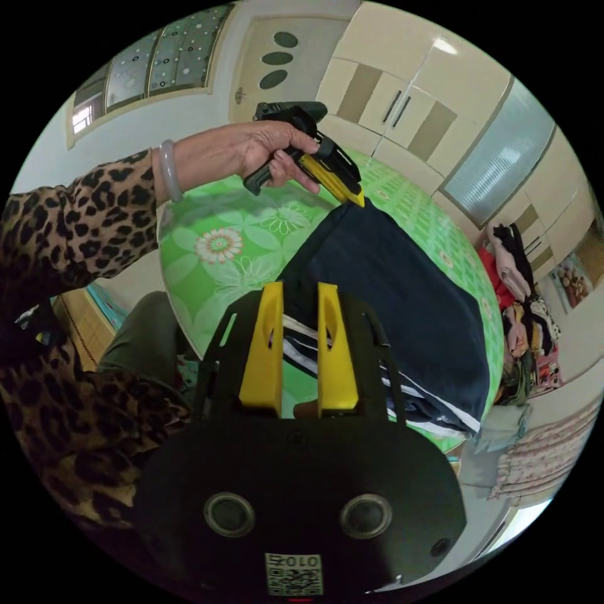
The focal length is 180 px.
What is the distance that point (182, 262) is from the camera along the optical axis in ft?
0.650

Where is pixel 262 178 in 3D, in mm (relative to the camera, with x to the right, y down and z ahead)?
(-58, -182, 203)

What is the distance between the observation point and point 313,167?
223 mm

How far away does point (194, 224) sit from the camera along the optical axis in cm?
23.0

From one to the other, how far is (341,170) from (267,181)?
0.369ft

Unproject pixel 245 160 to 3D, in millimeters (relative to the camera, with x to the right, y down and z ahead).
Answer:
(-78, -198, 178)

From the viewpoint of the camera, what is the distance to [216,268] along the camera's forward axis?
0.206 meters

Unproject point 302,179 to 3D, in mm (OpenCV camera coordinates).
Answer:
(-1, -215, 247)

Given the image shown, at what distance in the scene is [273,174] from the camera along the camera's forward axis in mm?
203

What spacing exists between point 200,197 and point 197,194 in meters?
0.016

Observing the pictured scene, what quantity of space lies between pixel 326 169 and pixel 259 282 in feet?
0.654

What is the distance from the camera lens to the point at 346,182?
0.756 ft

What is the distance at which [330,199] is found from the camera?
0.330m

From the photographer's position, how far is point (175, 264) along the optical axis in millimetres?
194

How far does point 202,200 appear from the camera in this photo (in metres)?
0.258
